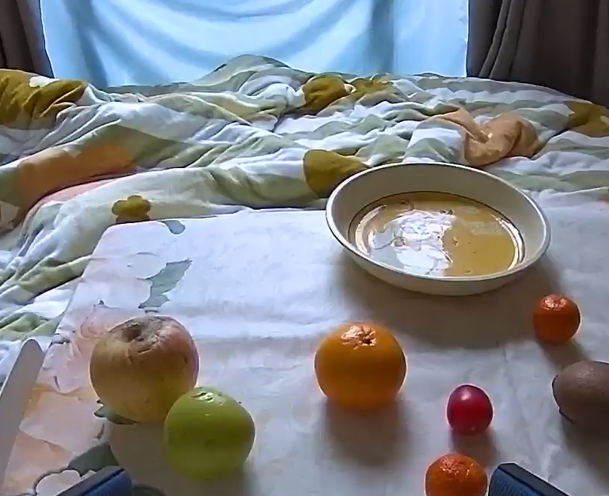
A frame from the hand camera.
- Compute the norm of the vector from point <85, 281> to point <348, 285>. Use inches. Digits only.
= 9.2
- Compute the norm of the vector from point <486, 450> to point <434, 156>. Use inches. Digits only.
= 26.8
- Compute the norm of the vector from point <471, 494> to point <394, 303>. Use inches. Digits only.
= 7.2
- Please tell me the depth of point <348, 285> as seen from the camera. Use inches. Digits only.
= 17.6
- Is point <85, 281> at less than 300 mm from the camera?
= No
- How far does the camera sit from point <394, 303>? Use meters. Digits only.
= 0.424
